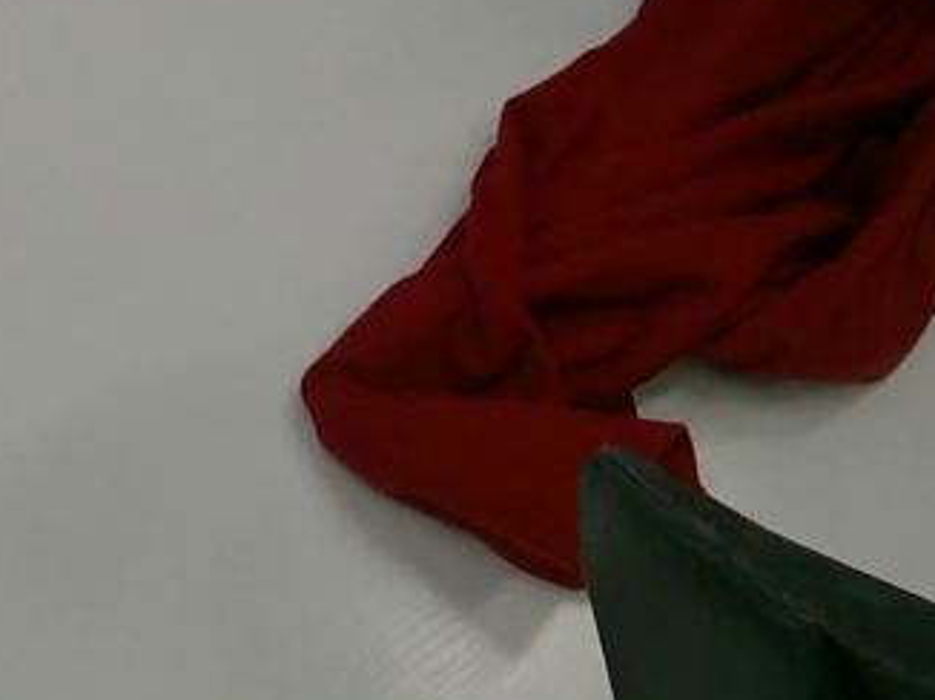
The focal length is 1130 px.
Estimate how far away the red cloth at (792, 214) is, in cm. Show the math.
Physical size ≈ 17.0 cm
Endpoints: (580, 59), (931, 317)
Size in the image = √((931 − 580)² + (317 − 59)²) = 436 px
Depth = focal length × physical size / size in the image = 1130 × 17.0 / 436 = 44.1 cm
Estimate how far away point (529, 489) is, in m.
0.365
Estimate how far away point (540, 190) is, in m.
0.428
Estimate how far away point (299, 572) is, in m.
0.381
